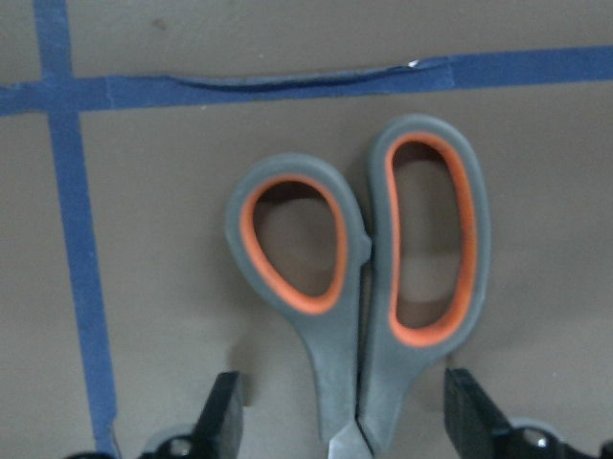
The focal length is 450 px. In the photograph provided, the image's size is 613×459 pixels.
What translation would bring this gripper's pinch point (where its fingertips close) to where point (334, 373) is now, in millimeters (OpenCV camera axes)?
(-4, -13, -21)

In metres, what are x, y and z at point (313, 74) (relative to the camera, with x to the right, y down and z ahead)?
(0.002, -0.047, 0.133)

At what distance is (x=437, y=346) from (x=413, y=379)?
0.042ft

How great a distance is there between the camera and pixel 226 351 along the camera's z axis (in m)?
0.150

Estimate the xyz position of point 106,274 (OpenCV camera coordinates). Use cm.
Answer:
(-6.6, 1.4, 14.6)

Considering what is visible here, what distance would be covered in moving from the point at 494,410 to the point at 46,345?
143 mm

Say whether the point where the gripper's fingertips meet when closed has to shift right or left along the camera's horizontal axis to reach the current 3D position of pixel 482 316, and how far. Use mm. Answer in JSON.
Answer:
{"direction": "right", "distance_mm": 45}

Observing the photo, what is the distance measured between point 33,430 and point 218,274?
8.9 cm

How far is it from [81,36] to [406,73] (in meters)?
0.098

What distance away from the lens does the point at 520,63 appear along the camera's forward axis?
0.132 meters

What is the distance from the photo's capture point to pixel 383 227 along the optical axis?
0.447 ft

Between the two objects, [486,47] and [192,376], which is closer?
[486,47]

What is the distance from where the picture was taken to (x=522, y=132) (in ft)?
0.443

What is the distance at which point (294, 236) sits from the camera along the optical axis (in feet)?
0.467

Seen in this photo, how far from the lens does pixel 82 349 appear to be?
15.1 centimetres

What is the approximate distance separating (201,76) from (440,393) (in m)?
0.129

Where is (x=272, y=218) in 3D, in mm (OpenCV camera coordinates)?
(-11, -4, 141)

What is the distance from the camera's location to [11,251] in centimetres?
14.5

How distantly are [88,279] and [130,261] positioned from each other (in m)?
0.016

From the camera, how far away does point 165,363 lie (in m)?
0.151

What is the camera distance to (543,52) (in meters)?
0.131

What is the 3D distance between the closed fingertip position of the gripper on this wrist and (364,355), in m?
0.026
